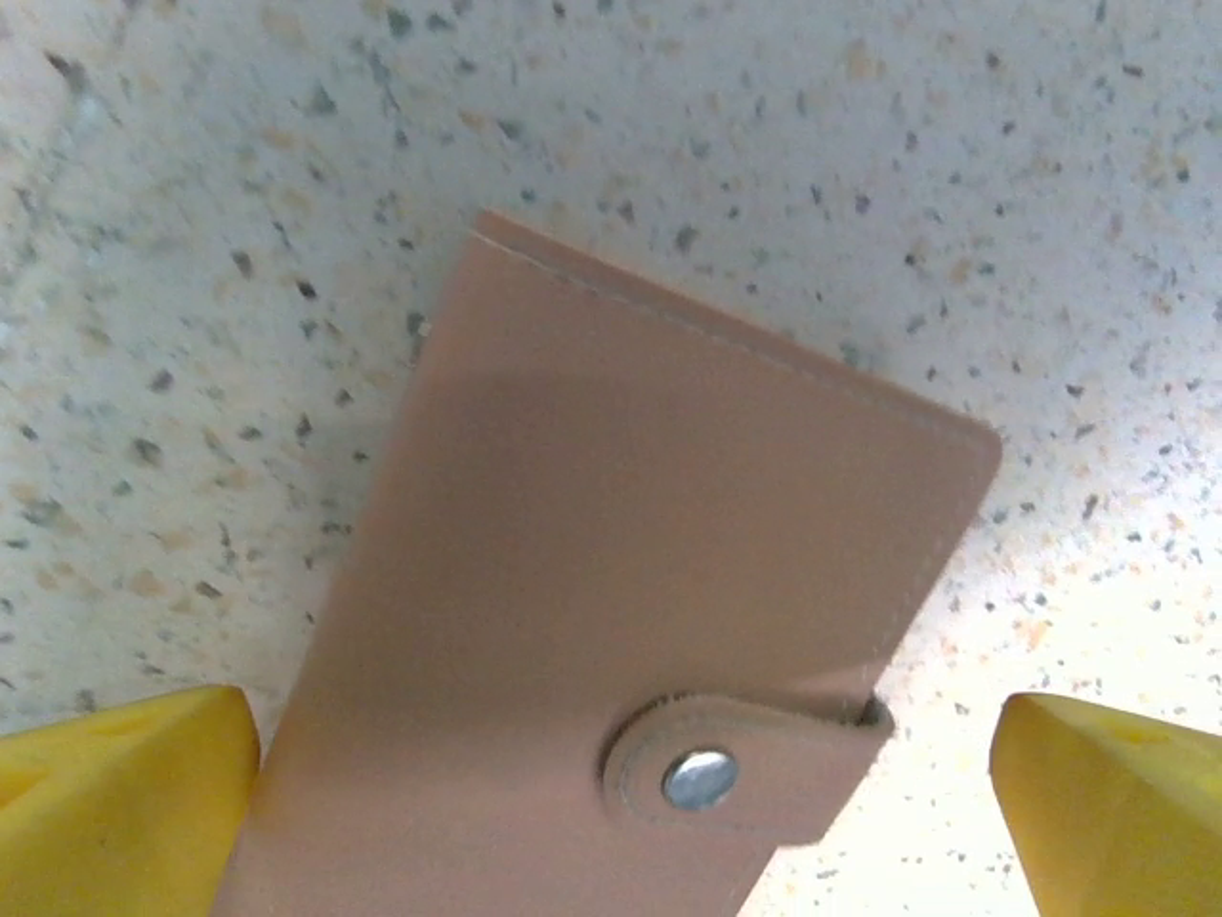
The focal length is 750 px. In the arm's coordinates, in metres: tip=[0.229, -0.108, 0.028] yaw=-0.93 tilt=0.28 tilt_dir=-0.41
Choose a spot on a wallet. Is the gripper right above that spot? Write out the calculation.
Wallet: at (655, 535)
Where the gripper would land: (621, 730)
Error right in the picture: about 0.004 m
Error up in the picture: about 0.027 m
Picture right, in the arm's axes = (cos(yaw), sin(yaw)) = (cos(-0.93), sin(-0.93)) = (0.598, -0.802)
Picture up, in the arm's axes = (-sin(yaw), cos(yaw)) = (0.802, 0.598)
Move = error right * picture right + error up * picture up = 0.004 * (0.598, -0.802) + 0.027 * (0.802, 0.598) = (0.024, 0.013) m
Target = tip + move = (0.229, -0.108) + (0.024, 0.013) = (0.253, -0.095) m
Distance to move = sqrt(0.024^2 + 0.013^2) = 0.027 m
Lined up (within 0.02 m)? 0.027 >= 0.02, so no
